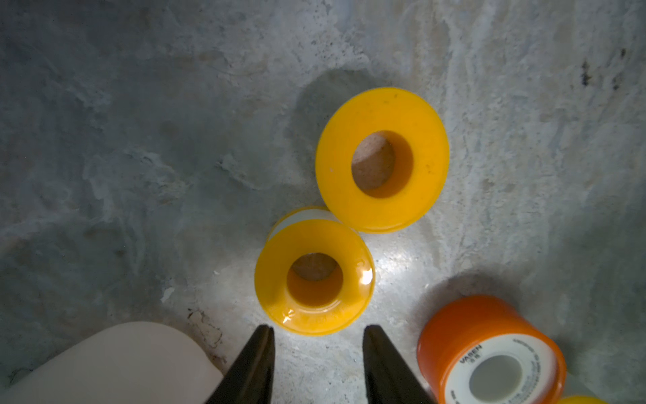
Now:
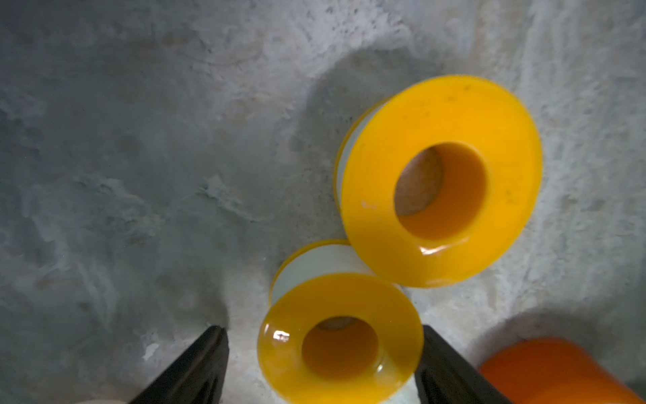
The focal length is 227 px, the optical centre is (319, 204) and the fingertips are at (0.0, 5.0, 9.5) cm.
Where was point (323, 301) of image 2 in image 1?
[302, 241]
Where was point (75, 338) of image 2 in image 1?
[108, 280]
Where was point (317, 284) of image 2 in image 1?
[298, 228]
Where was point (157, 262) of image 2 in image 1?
[180, 219]
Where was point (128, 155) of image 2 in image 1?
[166, 136]
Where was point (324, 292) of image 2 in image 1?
[302, 234]
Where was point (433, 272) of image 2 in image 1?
[379, 220]
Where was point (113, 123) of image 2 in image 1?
[158, 112]
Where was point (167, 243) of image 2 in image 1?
[188, 204]
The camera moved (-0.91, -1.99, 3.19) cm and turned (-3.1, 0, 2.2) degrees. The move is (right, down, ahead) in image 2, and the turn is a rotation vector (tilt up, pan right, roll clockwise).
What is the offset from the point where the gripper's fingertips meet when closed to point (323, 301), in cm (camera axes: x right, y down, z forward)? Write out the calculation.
In image 1: (302, 241)
Lens distortion: small
Corrected for the turn = (302, 241) rotated by (3.1, 0, -2.2) degrees = (303, 229)
Parallax in y = 229 - 301 = -72 px
Pixels from centre = 229 - 204 = 25 px
Depth = (focal length * move down - pixels from centre * move ahead) / parallax = (227 * (-1.99) - 25 * 3.19) / (-72) = (-451.73 - 79.75) / (-72) = -531.48 / (-72) = 7.4 cm
Right of the camera ~ 0.1 cm
Down from the camera ~ 2.9 cm
Offset = (right, down, depth) - fingertips = (0.1, 2.9, 7.4) - (0.0, 5.0, 9.5) = (0.1, -2.1, -2.1) cm
Between the fingers? no
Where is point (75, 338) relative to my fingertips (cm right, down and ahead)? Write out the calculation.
In image 1: (108, 280)
Lens distortion: small
Corrected for the turn = (108, 280) rotated by (3.1, 0, -2.2) degrees = (114, 274)
Parallax in y = 274 - 338 = -64 px
Pixels from centre = 274 - 204 = 70 px
Depth = (focal length * move down - pixels from centre * move ahead) / parallax = (227 * (-1.99) - 70 * 3.19) / (-64) = (-451.73 - 223.3) / (-64) = -675.03 / (-64) = 10.5 cm
Right of the camera ~ -11.4 cm
Down from the camera ~ 5.8 cm
Offset = (right, down, depth) - fingertips = (-11.4, 5.8, 10.5) - (0.0, 5.0, 9.5) = (-11.4, 0.8, 1.0) cm
Between the fingers? no
